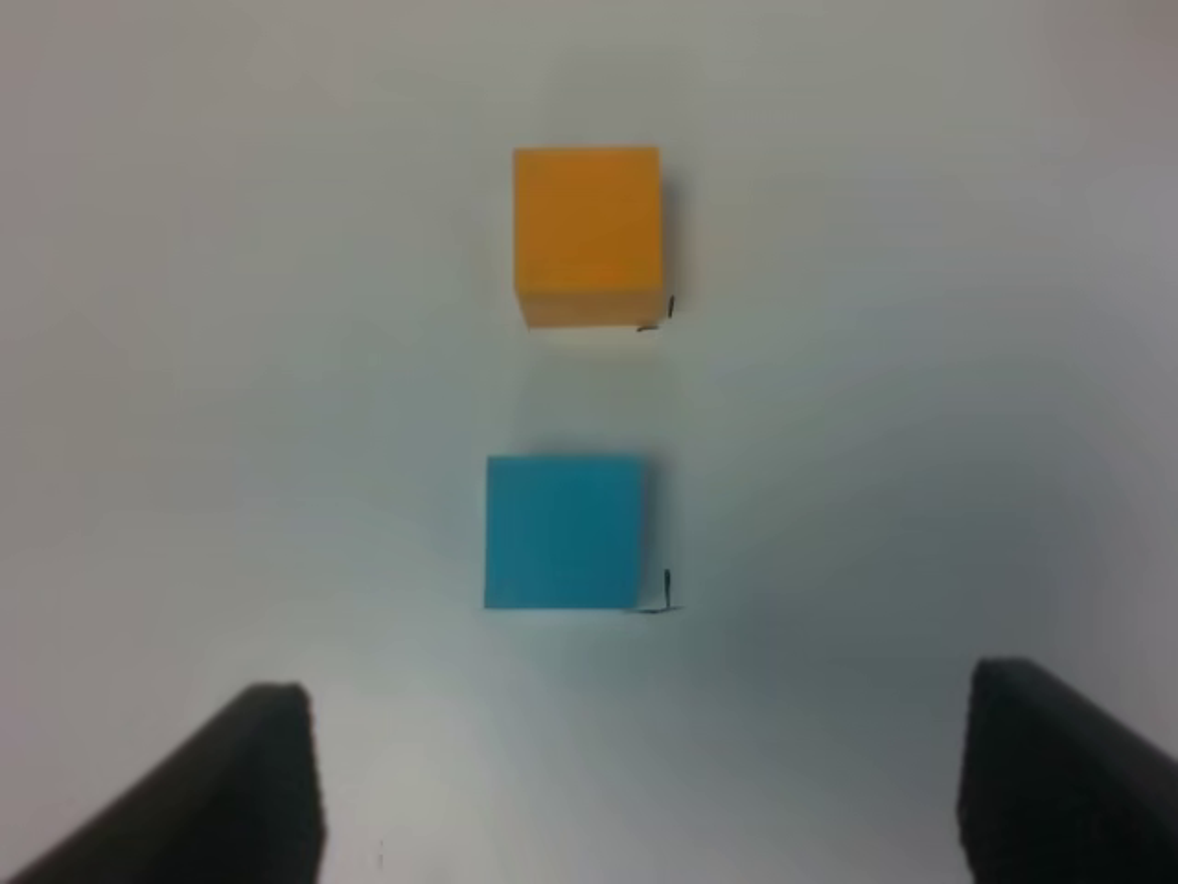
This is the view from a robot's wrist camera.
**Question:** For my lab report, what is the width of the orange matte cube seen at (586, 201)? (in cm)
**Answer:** 3.9 centimeters

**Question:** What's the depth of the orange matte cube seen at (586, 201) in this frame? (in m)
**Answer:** 0.305 meters

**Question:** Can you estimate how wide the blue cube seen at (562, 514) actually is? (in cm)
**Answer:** 4.0 centimeters

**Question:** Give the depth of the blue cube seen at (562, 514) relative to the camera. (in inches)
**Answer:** 11.5 inches

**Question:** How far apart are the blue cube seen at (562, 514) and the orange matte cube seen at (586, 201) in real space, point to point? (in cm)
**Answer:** 8.6 centimeters

